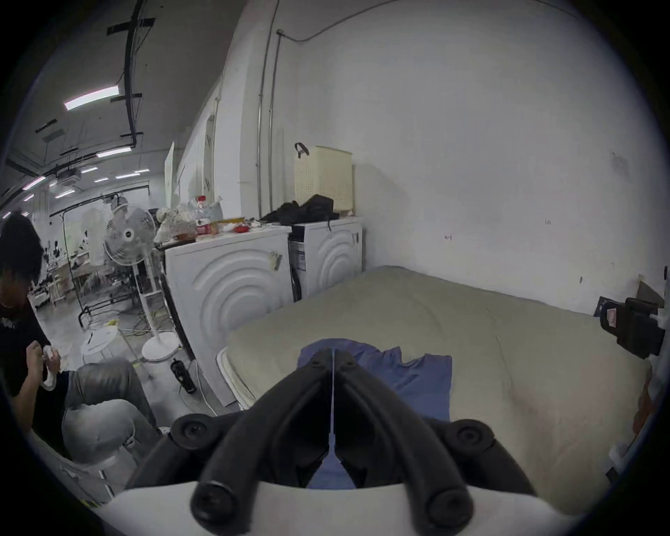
[request] Say the depth of point 399,278.
[reply] ~113.9 centimeters
[request] How far is point 255,179 from where the picture was taken?
[reply] ~150.7 centimeters
[request] Which has the larger distance to the camera, point 347,309 or point 257,203?
[reply] point 257,203
[request] Now find how far point 255,179 is from point 257,203.
[reply] ~20.9 centimeters
[request] Of the two, point 320,230 and point 402,362, which is closest to the camera?
[reply] point 402,362
[request] What distance separates point 462,254 from the camera?
[reply] ~107.1 centimeters
